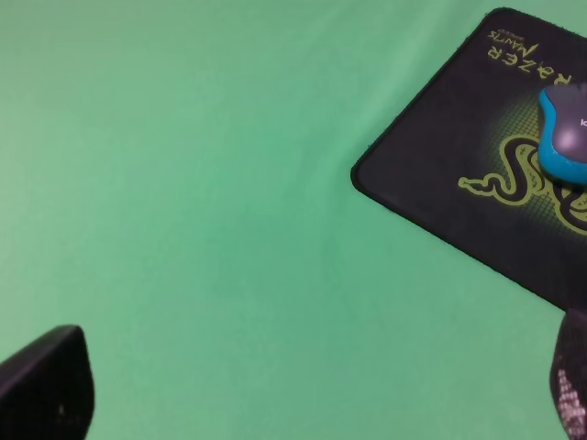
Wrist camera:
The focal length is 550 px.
Measured against the claw, the mouse lies right.
